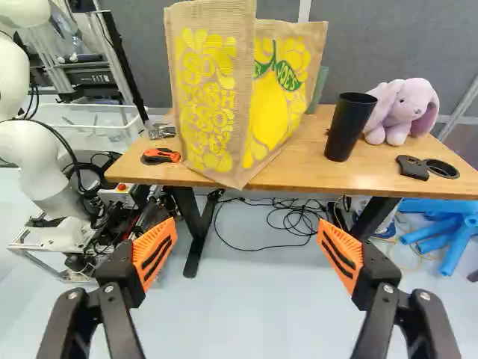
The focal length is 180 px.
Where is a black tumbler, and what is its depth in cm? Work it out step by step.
Pixel: (349, 127)
Edge pixels: (332, 118), (361, 132)
Span in the image = sqrt((361 - 332)**2 + (132 - 118)**2) = 32 px
True span ~ 8.0 cm
Depth = focal length * true span / span in the image = 180 * 8.0 / 32 = 45.0 cm
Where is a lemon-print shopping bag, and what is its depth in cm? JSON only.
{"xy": [210, 98], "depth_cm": 33.3}
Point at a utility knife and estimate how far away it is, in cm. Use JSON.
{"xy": [160, 156], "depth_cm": 47.1}
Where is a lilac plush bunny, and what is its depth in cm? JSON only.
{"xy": [407, 105], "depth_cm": 50.1}
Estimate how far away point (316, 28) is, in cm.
49.0
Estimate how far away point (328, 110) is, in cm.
81.4
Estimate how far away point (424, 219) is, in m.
1.172
